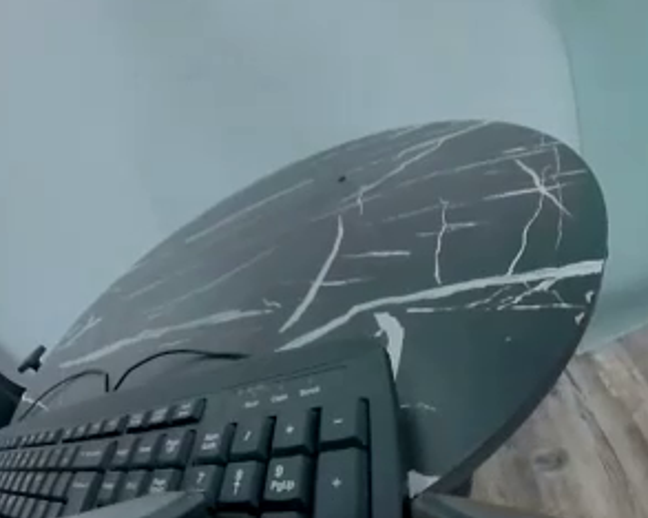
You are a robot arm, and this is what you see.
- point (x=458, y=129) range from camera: 19.0 inches.
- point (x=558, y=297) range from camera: 6.0 inches.
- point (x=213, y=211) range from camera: 28.8 inches.
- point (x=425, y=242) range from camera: 9.8 inches.
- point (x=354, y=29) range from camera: 26.3 inches.
